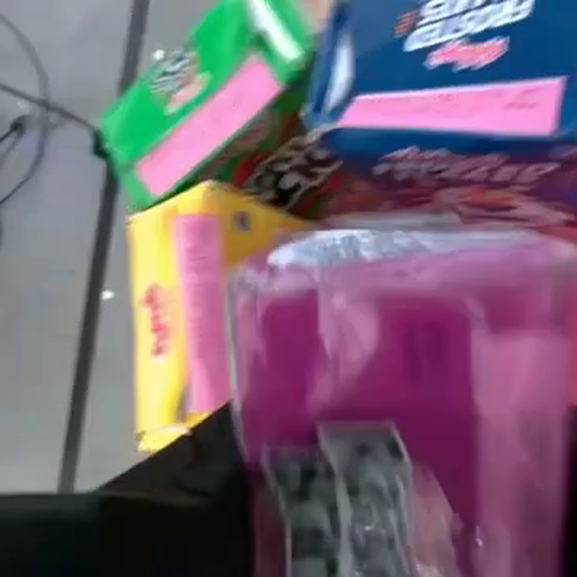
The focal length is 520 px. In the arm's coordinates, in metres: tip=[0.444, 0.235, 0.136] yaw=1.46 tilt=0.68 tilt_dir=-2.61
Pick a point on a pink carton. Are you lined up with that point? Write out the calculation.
Pink carton: pixel (403, 361)
Spot straight below the gripper: (382, 384)
Gap right in the image ~ 0.019 m
Gap up in the image ~ 0.002 m
Image right, in the arm's axes = (cos(yaw), sin(yaw)) = (cos(1.46), sin(1.46)) = (0.111, 0.994)
Image up, in the arm's axes = (-sin(yaw), cos(yaw)) = (-0.994, 0.111)
Move = gap right * image right + gap up * image up = 0.019 * (0.111, 0.994) + 0.002 * (-0.994, 0.111) = (0.000, 0.019) m
Goal = tip + move = (0.444, 0.235) + (0.000, 0.019) = (0.444, 0.254) m
Length of the move = sqrt(0.000**2 + 0.019**2) = 0.019 m
Lined up (within 0.02 m)? 0.019 < 0.02, so yes
